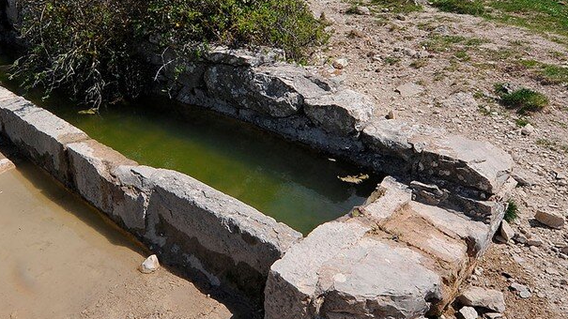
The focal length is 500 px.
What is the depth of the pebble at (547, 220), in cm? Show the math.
Endpoints: (534, 215), (565, 224)
True size ≈ 25.0 cm
Size in the image = √((565 − 534)² + (224 − 215)²) = 32 px
Distance = focal length × true size / size in the image = 500 × 25.0 / 32 = 390.6 cm
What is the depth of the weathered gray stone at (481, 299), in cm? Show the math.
Endpoints: (457, 297), (505, 305)
True size ≈ 31.5 cm
Size in the image = √((505 − 457)² + (305 − 297)²) = 49 px
Distance = focal length × true size / size in the image = 500 × 31.5 / 49 = 321.4 cm
